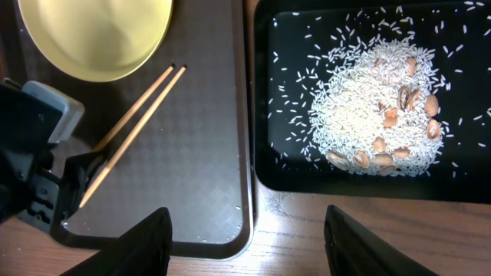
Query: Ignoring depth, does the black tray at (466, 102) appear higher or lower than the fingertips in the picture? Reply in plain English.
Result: In the picture, the black tray at (466, 102) appears higher than the fingertips.
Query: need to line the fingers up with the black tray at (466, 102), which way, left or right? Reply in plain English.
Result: Compared with the jaws, the black tray at (466, 102) is off to the right.
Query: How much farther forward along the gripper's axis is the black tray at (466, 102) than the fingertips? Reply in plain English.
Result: The gripper's remaining advance to be level with the black tray at (466, 102) is 15.8cm.
